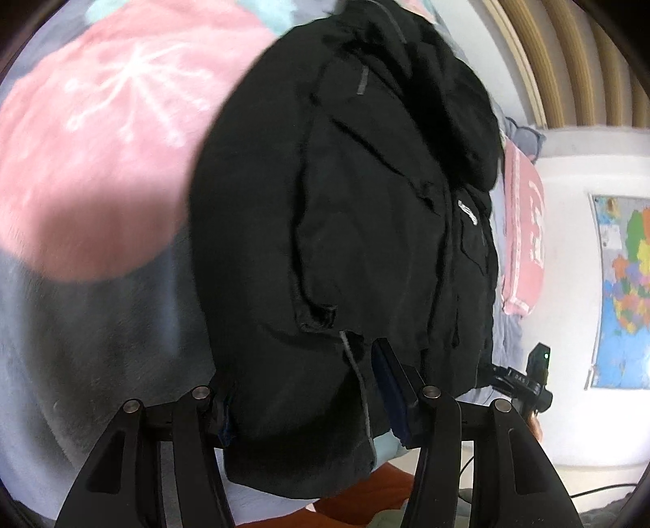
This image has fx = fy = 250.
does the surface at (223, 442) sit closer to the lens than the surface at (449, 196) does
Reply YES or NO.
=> YES.
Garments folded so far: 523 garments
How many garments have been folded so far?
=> 523 garments
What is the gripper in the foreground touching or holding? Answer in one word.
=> Garment
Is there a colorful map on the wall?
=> Yes, a colorful map hangs on the white wall.
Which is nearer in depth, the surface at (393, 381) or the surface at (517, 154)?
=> surface at (393, 381)
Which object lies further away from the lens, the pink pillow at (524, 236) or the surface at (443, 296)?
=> pink pillow at (524, 236)
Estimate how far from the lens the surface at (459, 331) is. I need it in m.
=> 0.256
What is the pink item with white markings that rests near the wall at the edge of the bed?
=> It is a pink pillow.
